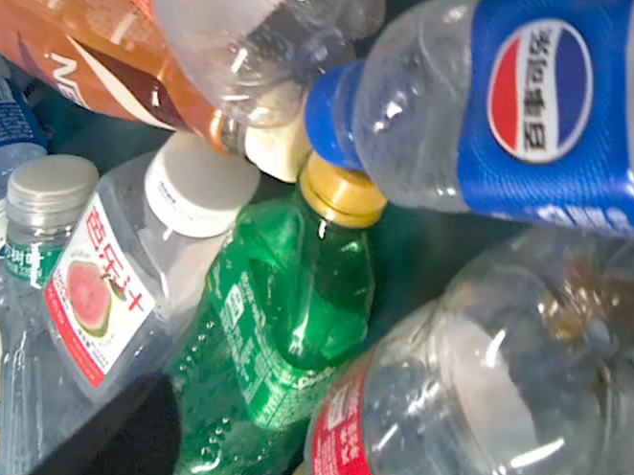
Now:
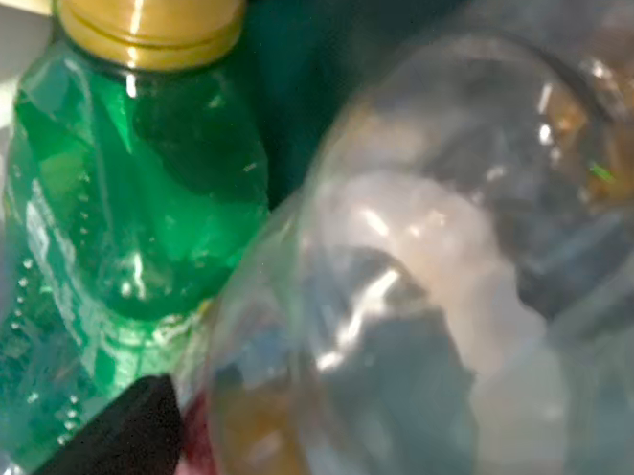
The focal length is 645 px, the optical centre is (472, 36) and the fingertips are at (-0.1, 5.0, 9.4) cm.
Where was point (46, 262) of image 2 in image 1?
[235, 325]
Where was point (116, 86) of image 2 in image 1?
[315, 228]
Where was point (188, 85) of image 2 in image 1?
[346, 236]
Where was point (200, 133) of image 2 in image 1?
[339, 265]
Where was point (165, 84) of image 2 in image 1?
[338, 233]
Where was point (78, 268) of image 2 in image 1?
[266, 331]
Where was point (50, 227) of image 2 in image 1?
[249, 303]
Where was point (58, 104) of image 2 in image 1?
[274, 231]
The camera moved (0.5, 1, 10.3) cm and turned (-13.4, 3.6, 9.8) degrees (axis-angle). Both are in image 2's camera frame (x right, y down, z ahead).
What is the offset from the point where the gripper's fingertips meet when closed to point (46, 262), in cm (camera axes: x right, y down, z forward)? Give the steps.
Same point in image 1: (235, 325)
Lens distortion: small
With the camera's turn undone = (235, 325) rotated by (13.4, -3.6, -9.8) degrees = (247, 199)
Parallax in x = 247 - 46 = 201 px
Pixels from centre = 247 - 472 = -225 px
Depth = (focal length * move right - pixels from centre * move ahead) / parallax = (645 * 0.5 - (-225) * 10.3) / 201 = (322.5 - (-2317.5)) / 201 = 2640 / 201 = 13.1 cm
Right of the camera ~ -8.7 cm
Down from the camera ~ 4.3 cm
From the fingertips = (right, down, depth) - fingertips = (-8.7, 4.3, 13.1) - (-0.1, 5.0, 9.4) = (-8.6, -0.7, 3.7) cm
Between the fingers? no
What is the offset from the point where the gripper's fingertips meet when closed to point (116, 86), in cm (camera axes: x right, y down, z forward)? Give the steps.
Same point in image 1: (315, 228)
Lens distortion: small
With the camera's turn undone = (315, 228) rotated by (13.4, -3.6, -9.8) degrees = (301, 100)
Parallax in x = 301 - 116 = 185 px
Pixels from centre = 301 - 472 = -171 px
Depth = (focal length * move right - pixels from centre * move ahead) / parallax = (645 * 0.5 - (-171) * 10.3) / 185 = (322.5 - (-1761.3)) / 185 = 2083.8 / 185 = 11.3 cm
Right of the camera = (x - centre x) * depth / focal length = (116 - 472) * 11.3 / 645 = -6.2 cm
Down from the camera = (y - centre y) * depth / focal length = (86 - 36) * 11.3 / 645 = 0.9 cm
From the fingertips = (right, down, depth) - fingertips = (-6.2, 0.9, 11.3) - (-0.1, 5.0, 9.4) = (-6.1, -4.1, 1.9) cm
Between the fingers? no
